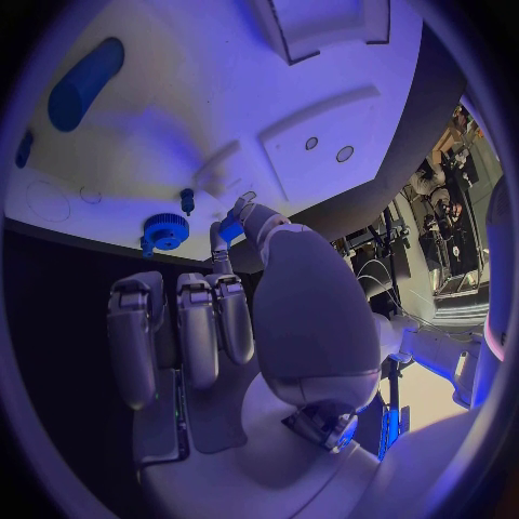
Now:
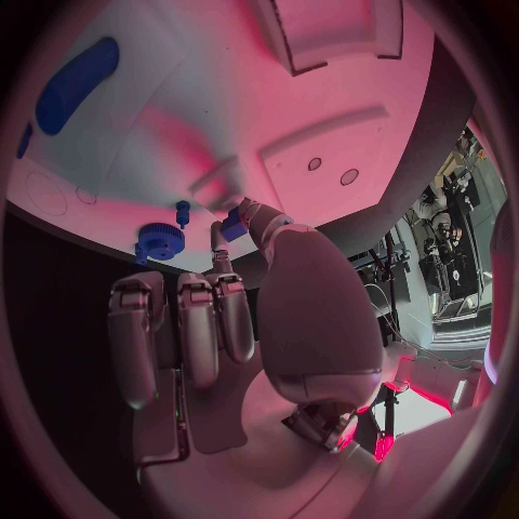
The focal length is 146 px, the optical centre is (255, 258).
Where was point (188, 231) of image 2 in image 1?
[193, 219]
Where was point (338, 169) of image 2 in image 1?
[334, 146]
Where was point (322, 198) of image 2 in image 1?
[320, 176]
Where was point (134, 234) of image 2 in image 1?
[139, 227]
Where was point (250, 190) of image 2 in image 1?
[251, 173]
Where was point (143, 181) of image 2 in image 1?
[147, 173]
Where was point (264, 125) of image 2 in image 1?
[262, 111]
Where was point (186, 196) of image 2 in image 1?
[190, 183]
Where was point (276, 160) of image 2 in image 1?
[275, 142]
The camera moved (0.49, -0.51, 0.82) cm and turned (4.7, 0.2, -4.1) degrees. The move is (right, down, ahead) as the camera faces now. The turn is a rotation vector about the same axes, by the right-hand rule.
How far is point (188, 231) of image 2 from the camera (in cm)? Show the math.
In image 1: (193, 219)
Lens distortion: small
Corrected for the turn = (193, 219) rotated by (-4.7, -0.2, 4.1) degrees = (196, 227)
Parallax in x = 196 − 188 = 8 px, too small to triangulate
Estimated depth ≈ 17.9 cm
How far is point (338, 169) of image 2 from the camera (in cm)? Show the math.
In image 1: (334, 146)
Lens distortion: too large to triangulate
Estimated depth ≈ 11.8 cm
